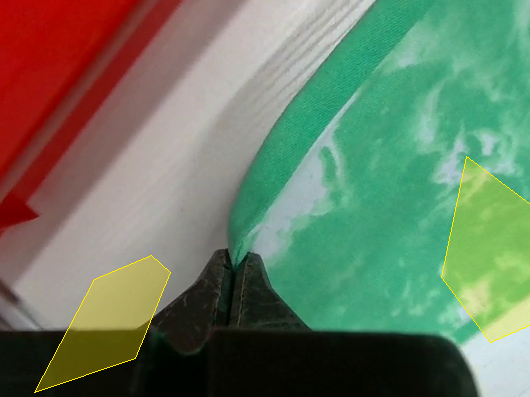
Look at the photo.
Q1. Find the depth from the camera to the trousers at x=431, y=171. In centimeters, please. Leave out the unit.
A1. 17.6

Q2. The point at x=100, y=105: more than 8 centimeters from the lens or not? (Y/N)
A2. Y

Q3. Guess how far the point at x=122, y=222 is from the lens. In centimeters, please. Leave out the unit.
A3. 19.1

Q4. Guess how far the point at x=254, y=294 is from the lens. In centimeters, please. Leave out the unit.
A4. 10.1

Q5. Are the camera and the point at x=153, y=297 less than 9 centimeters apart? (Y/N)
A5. N

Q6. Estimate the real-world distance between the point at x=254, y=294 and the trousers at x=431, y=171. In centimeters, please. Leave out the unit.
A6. 11.1

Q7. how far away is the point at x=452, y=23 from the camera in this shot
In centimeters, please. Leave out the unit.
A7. 16.9

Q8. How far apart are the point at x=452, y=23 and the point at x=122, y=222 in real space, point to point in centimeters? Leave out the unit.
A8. 16.5

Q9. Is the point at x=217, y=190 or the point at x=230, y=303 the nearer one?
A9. point at x=230, y=303

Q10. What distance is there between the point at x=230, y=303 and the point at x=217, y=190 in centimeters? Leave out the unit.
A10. 9.3

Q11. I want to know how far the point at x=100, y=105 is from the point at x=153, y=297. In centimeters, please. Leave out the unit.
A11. 9.2

